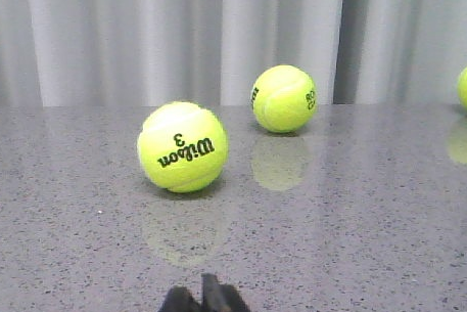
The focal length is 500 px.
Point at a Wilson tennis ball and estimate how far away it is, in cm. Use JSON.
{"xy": [283, 94], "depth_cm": 49.7}
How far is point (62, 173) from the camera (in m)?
0.44
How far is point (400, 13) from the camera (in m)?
0.62
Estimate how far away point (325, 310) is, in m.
0.25
